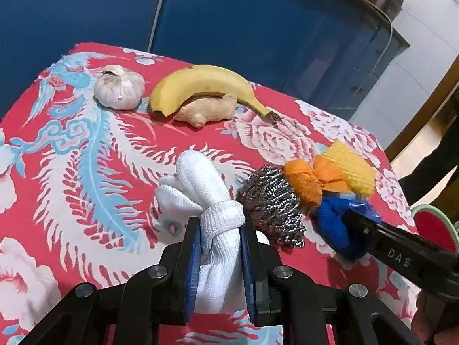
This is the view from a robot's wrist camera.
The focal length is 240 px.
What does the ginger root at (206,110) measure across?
It measures about 2.8 centimeters.
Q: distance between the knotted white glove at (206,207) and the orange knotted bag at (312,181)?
approx 13.9 centimeters
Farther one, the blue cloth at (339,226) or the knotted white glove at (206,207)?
The blue cloth, it's more distant.
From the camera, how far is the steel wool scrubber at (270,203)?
It's roughly 18.3 centimeters from the lens.
